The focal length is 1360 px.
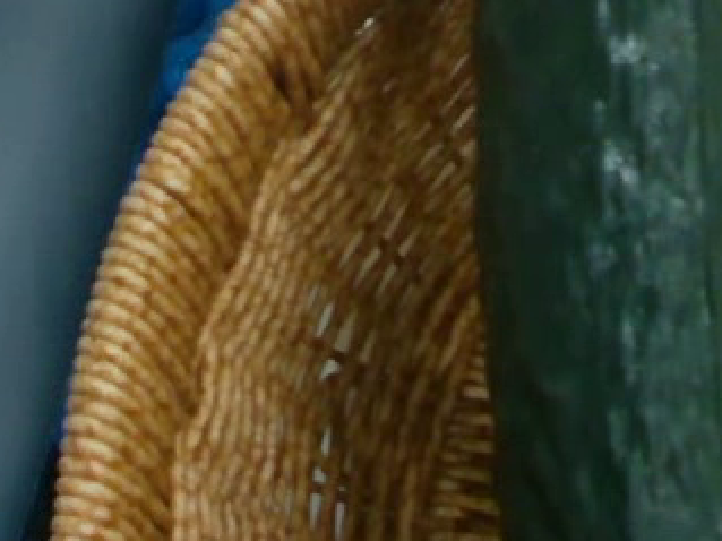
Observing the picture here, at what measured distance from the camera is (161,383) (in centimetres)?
19.0

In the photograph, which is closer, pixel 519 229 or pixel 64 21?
pixel 519 229

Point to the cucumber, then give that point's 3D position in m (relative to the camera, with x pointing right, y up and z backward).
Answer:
[628,318], at (0.033, -0.006, -0.168)

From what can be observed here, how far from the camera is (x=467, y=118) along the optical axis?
0.781 feet

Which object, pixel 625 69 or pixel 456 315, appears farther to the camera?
pixel 456 315

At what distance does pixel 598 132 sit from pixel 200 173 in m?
0.06

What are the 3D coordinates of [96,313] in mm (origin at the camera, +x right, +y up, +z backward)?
(-36, -6, -186)

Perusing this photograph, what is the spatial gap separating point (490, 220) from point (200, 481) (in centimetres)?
6.0

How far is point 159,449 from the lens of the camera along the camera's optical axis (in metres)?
0.19

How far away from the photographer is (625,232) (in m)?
0.17

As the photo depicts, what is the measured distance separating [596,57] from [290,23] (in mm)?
52

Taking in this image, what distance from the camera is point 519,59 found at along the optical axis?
17.6 cm

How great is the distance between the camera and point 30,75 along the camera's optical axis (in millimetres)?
523

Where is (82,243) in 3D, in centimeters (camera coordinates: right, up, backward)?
(-11.9, 1.1, -58.7)

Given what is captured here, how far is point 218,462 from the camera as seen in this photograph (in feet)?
0.68

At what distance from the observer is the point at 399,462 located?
23.7 centimetres
